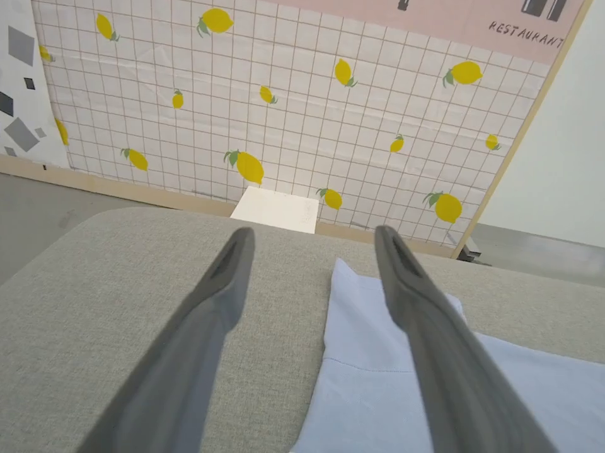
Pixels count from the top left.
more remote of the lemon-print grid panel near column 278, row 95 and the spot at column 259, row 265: lemon-print grid panel near column 278, row 95
